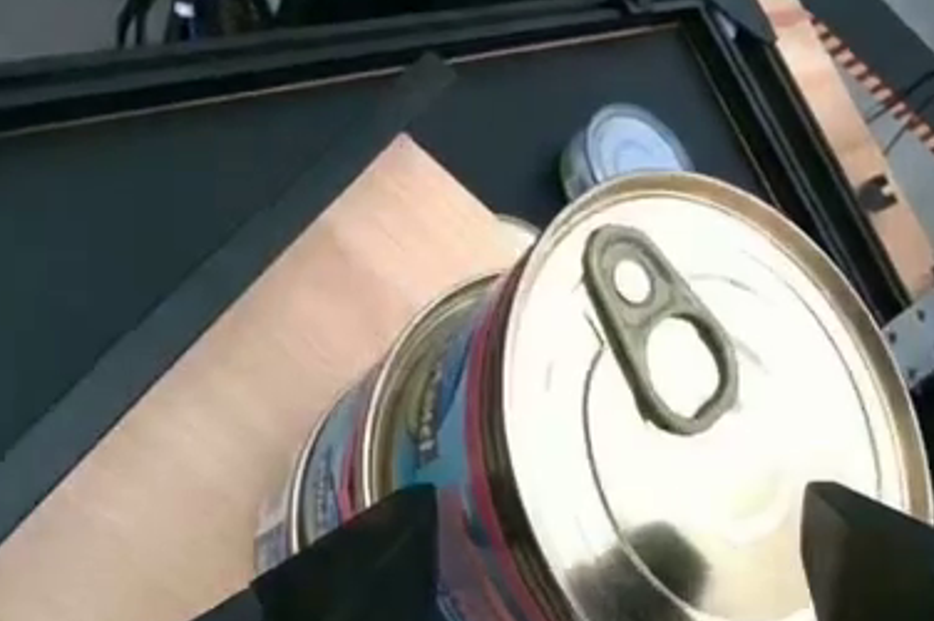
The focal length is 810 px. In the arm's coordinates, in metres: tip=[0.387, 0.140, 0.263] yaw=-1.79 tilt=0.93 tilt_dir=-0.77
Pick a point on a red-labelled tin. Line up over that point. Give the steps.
Red-labelled tin: at (694, 468)
Spot straight below the gripper: (612, 529)
Gap right in the image ≈ 0.015 m
Gap up in the image ≈ 0.011 m
Image right, in the arm's axes = (cos(yaw), sin(yaw)) = (cos(-1.79), sin(-1.79)) = (-0.217, -0.976)
Image up, in the arm's axes = (-sin(yaw), cos(yaw)) = (0.976, -0.217)
Move = gap right × image right + gap up × image up = 0.015 × (-0.217, -0.976) + 0.011 × (0.976, -0.217) = (0.007, -0.017) m
Target = tip + move = (0.387, 0.140) + (0.007, -0.017) = (0.394, 0.123) m
Length of the move = √(0.007² + (-0.017)²) = 0.018 m
Lined up before moving (within 0.02 m)? 0.018 < 0.02, so yes
